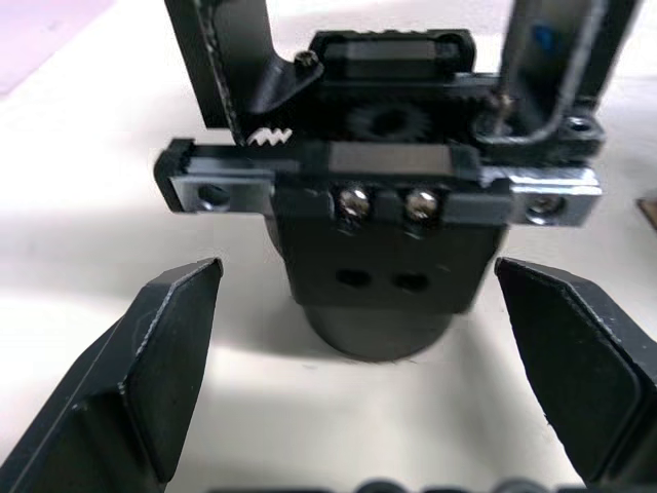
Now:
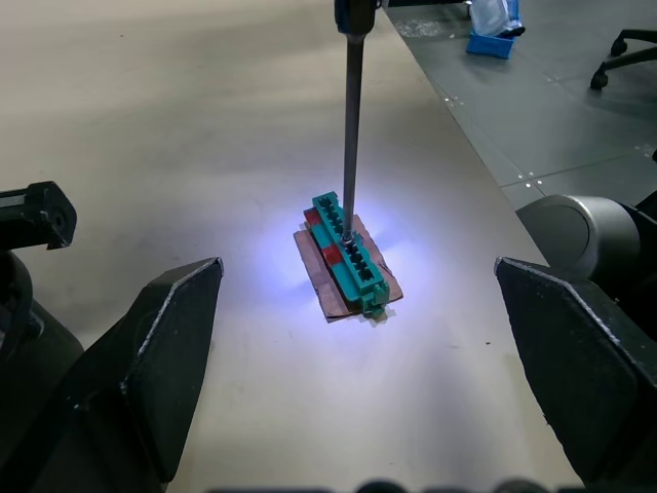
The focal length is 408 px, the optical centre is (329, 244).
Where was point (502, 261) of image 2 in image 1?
on the gripper
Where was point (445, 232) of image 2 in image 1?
out of view
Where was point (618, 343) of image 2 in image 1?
on the gripper
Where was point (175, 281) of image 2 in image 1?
on the gripper
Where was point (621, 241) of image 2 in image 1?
out of view
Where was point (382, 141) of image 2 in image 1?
out of view
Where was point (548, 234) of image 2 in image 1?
out of view
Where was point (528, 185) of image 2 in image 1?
out of view
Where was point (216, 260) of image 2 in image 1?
on the gripper
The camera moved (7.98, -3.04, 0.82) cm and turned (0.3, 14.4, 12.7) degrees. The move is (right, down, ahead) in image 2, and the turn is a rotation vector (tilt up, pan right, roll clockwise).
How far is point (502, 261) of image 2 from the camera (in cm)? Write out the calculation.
Match in image 1: it moves with the camera, so can't triangulate
Depth ≈ 10.2 cm
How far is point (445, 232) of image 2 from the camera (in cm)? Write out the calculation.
Match in image 1: out of view, so can't triangulate
Depth ≈ 15.2 cm
